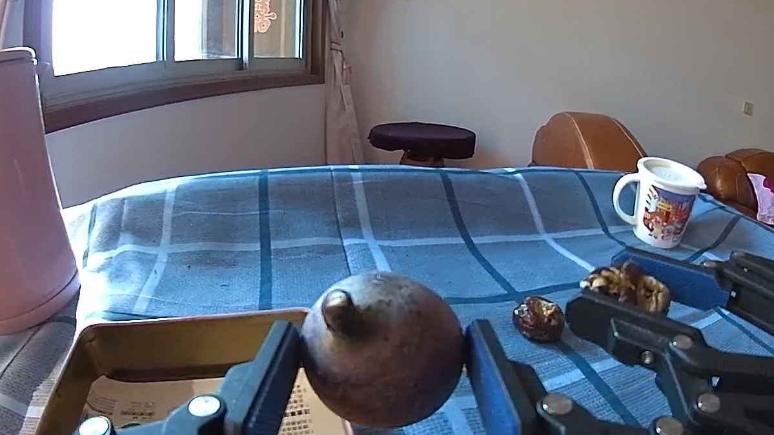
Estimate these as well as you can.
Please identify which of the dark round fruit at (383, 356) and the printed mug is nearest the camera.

I'd say the dark round fruit.

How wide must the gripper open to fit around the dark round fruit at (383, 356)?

I'd say 5 cm.

